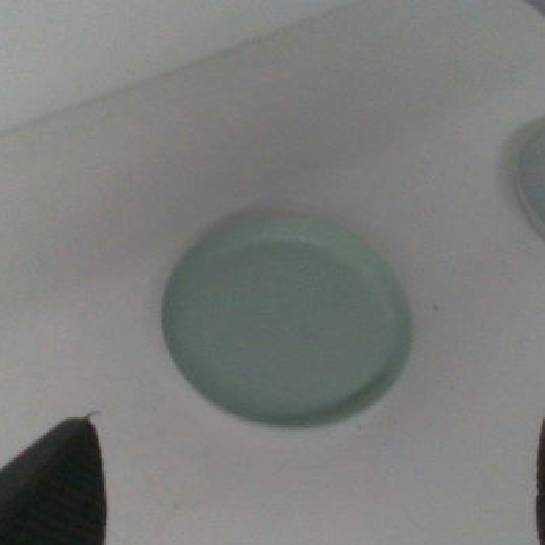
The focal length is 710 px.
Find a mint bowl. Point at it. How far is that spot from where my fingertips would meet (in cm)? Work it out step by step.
Where the fingertips would meet: at (327, 458), depth ≈ 11.9 cm
Mint bowl: at (285, 320), depth ≈ 53.5 cm
Ahead = object depth − fingertip depth = 53.5 − 11.9 = 41.6 cm
Right of the fingertips ≈ -1.8 cm
Down from the fingertips ≈ -0.3 cm
Distance = √(ahead² + right² + down²) = √(41.6² + (-1.8)² + (-0.3)²) = 41.6 cm
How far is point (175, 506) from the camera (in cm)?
45.8
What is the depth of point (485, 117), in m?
0.692
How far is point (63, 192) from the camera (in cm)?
60.1
